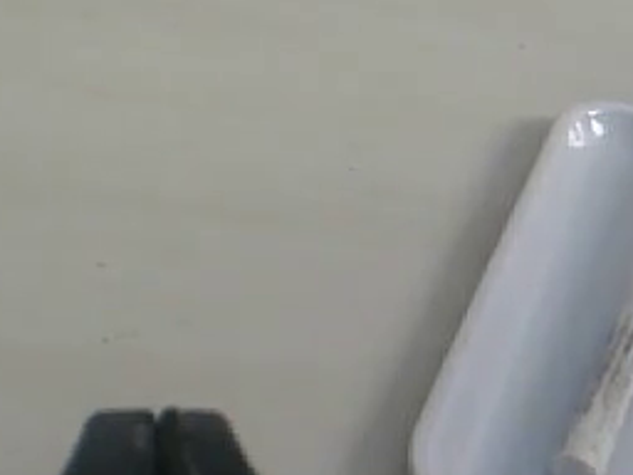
From where this photo was taken, how far away is the point at [288, 105]? Tell me briefly. The camera is separated from the point at [288, 105] by 51 cm.
From where this photo was taken, how far away is the point at [515, 270]? Tell me briefly. The camera is separated from the point at [515, 270] by 45 cm.
From where this photo was taken, how far away is the point at [6, 18]? Tell me briefly. The camera is separated from the point at [6, 18] by 53 cm.
